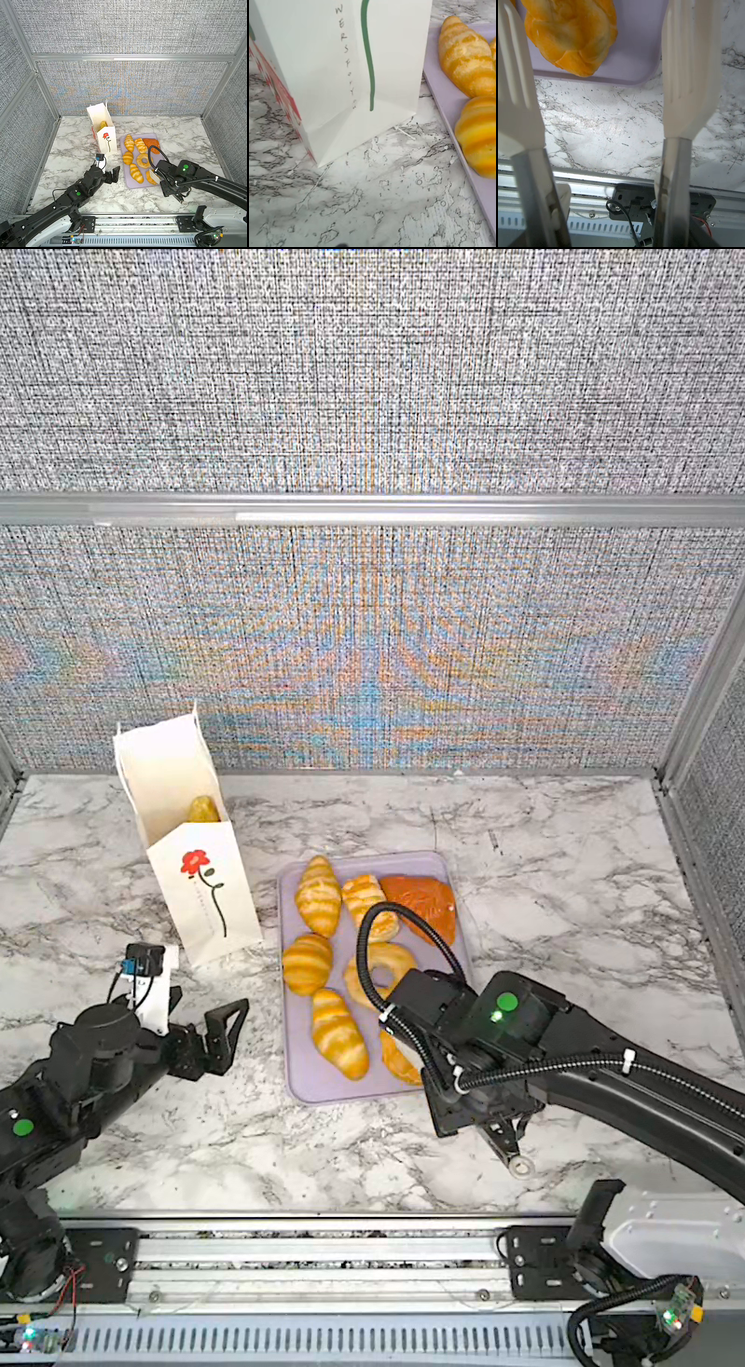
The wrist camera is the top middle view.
the point at 419,69 depth from viewpoint = 237 mm.
more distant of the point at 389,143 / the point at 493,23 = The point at 493,23.
depth of the point at 417,57 = 225 mm.
sensor-to-point at 273,218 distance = 247 mm.
depth of the point at 302,228 = 241 mm.
measured distance the point at 389,143 to the point at 417,57 = 94 mm.
sensor-to-point at 345,213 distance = 244 mm.
